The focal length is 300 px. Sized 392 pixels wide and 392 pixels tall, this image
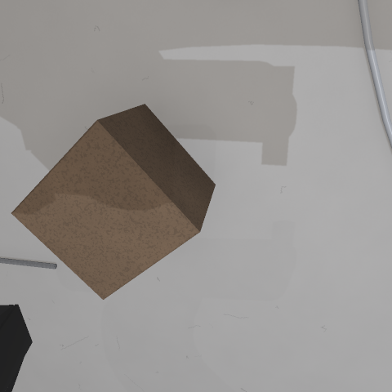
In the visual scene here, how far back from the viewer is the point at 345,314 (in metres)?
0.210

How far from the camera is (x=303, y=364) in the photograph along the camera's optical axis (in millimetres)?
235

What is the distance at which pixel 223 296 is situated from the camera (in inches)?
8.77

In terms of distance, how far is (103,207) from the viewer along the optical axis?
0.138 m

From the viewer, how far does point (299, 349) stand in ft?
0.754

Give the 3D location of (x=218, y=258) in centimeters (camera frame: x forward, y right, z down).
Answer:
(21.1, 1.6, 4.3)

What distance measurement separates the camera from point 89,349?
0.894ft

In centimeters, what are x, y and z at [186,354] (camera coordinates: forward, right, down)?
(25.3, -0.9, 13.1)

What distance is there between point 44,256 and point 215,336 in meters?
0.149

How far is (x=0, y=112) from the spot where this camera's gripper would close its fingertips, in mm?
197

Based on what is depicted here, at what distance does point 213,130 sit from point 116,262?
0.298 ft

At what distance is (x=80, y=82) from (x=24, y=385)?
31.3cm

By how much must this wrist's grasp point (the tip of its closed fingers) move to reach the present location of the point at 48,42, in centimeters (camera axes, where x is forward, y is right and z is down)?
(9.2, -9.3, -12.2)

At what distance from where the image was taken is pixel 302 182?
18.0cm

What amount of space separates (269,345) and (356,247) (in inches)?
4.02

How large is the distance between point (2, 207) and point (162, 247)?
157 millimetres

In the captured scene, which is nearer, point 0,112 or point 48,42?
point 48,42

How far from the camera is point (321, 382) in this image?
23.8 centimetres

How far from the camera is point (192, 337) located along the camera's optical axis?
0.802 feet

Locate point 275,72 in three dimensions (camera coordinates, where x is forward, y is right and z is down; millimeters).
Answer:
(160, 42, -65)

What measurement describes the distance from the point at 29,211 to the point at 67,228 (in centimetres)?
2.0
